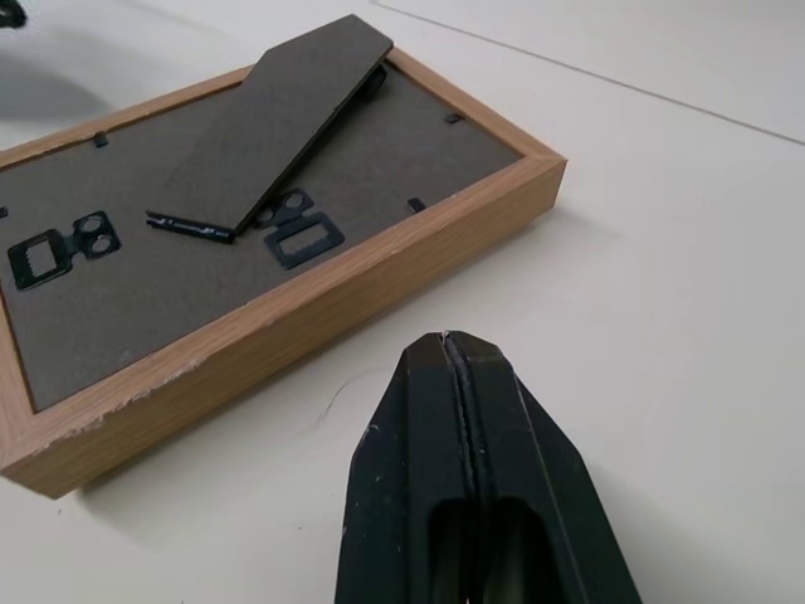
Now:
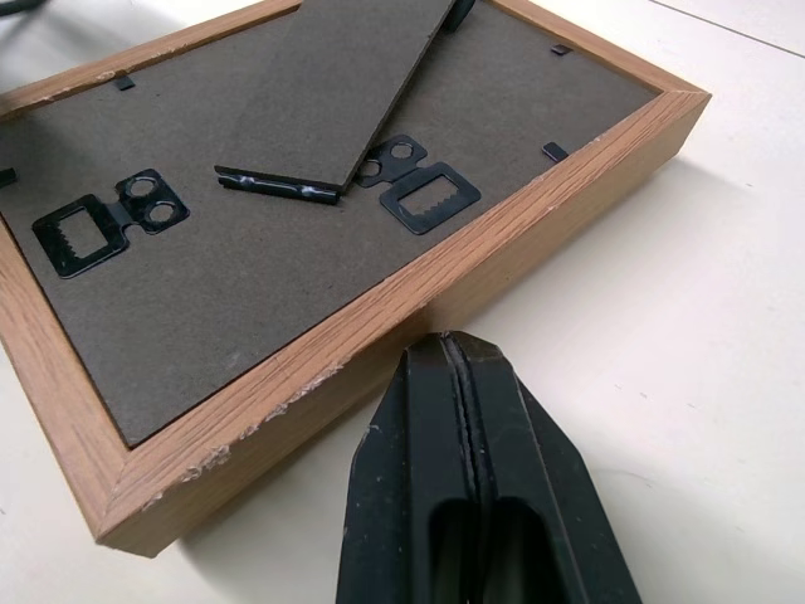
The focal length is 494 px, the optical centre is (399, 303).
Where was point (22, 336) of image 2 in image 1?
out of view
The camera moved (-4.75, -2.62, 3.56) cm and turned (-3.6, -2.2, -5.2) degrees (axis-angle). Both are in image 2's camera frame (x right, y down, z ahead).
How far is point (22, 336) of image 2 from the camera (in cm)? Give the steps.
In image 1: out of view, so can't triangulate
Depth by eye ≈ 8.8 cm
